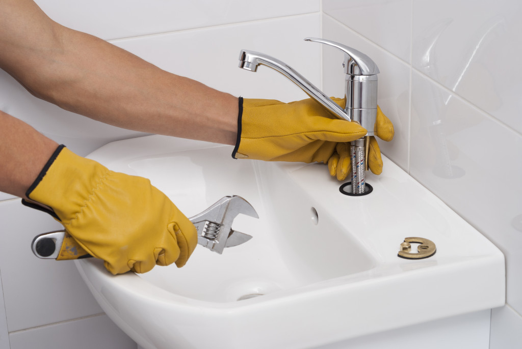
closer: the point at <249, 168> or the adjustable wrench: adjustable wrench
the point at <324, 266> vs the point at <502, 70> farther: point at <324, 266>
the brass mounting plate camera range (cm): 93.0
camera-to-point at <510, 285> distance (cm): 90.4
